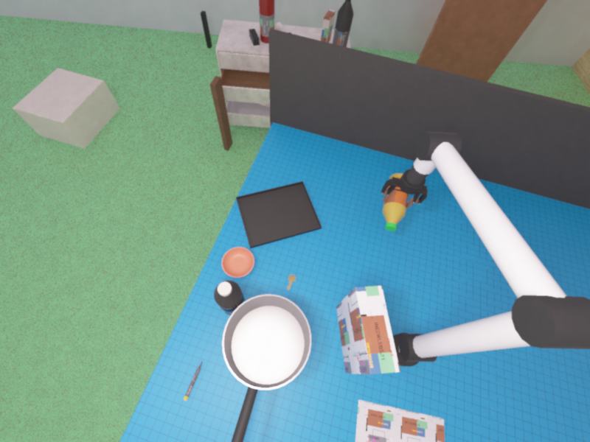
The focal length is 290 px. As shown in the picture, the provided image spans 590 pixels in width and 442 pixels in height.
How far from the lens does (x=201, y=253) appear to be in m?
1.725

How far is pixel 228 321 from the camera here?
0.660 meters

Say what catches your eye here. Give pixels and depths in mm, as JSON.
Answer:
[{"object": "tray", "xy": [277, 214], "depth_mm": 926}, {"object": "pen", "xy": [192, 382], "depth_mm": 691}, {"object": "bottle", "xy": [228, 296], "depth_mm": 662}, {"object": "bowl", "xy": [237, 262], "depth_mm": 841}]

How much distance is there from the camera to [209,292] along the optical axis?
2.624 feet

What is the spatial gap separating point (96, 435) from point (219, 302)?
48.44 inches

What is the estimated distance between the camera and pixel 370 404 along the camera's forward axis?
0.701 metres

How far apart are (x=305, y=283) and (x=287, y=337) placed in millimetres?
155

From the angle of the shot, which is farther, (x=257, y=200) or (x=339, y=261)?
(x=257, y=200)

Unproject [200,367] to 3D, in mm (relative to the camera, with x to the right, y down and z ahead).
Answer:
(-234, 362, 709)

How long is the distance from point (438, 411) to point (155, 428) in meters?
0.672

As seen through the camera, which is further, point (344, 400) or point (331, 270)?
point (331, 270)

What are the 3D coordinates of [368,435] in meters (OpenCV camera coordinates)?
(0.172, 0.502, 0.673)

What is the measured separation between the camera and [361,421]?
684 millimetres

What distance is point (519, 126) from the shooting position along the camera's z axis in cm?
83.8

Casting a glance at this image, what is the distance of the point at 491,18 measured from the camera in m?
2.131

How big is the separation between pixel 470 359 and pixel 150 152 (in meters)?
2.148

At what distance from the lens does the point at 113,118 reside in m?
2.174

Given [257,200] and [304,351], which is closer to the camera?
[304,351]
